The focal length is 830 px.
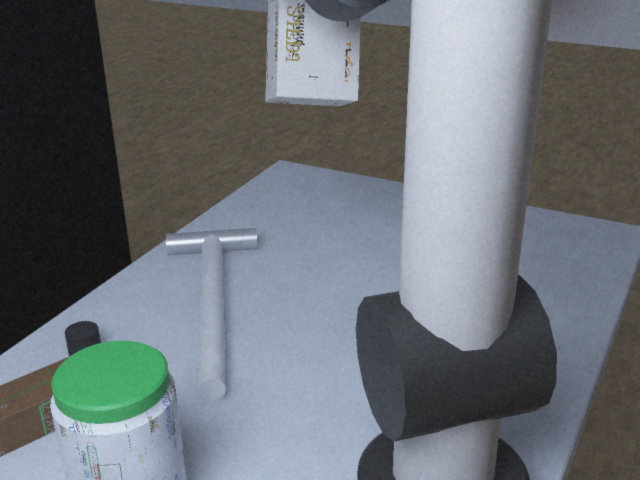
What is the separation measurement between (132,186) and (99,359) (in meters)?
2.67

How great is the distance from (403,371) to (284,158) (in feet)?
9.61

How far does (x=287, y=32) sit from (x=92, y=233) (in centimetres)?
80.2

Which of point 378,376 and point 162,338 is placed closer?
point 378,376

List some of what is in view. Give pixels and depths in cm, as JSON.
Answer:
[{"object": "hammer", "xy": [212, 297], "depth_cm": 88.6}, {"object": "jar", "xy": [117, 414], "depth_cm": 56.0}]

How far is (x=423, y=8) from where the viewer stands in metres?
0.45

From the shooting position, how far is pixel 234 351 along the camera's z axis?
84.2 cm

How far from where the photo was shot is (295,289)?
94.7 cm

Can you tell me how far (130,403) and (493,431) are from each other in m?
0.25

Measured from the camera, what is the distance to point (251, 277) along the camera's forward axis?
97.3 centimetres

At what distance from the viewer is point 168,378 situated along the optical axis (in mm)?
597

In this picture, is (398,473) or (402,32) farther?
(402,32)

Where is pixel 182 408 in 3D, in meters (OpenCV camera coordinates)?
(-0.126, 0.155, 0.764)

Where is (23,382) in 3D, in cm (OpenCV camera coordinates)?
(-26.4, 12.7, 74.2)

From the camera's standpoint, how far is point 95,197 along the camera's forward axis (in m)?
1.44

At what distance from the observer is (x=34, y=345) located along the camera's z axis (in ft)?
2.81

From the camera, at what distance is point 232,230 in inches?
40.26

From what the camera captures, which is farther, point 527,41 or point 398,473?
point 398,473
